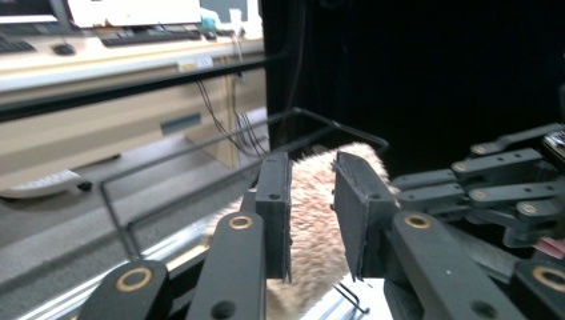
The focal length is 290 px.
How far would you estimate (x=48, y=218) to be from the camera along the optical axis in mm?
1385

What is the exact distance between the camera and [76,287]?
3.567ft

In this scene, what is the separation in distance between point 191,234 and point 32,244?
674mm

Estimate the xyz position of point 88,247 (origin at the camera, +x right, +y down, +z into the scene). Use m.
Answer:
(-0.845, 0.379, 1.247)

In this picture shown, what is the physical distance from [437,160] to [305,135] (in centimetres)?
63.1

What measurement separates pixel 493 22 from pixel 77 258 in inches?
68.81

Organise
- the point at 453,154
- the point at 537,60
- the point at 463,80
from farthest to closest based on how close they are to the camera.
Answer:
the point at 453,154 → the point at 463,80 → the point at 537,60

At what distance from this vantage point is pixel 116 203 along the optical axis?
1.49m

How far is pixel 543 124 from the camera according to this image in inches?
35.01

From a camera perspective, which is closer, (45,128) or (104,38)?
(45,128)

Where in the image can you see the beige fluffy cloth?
[313, 200]

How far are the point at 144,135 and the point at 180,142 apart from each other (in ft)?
2.29

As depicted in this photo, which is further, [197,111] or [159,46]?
[197,111]

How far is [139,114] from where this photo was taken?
1284mm

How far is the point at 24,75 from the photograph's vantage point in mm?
938

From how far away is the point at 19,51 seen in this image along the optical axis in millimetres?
1083

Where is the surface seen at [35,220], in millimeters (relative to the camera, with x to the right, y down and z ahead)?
(-1180, 288, 1366)

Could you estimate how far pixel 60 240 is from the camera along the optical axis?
1.27 metres
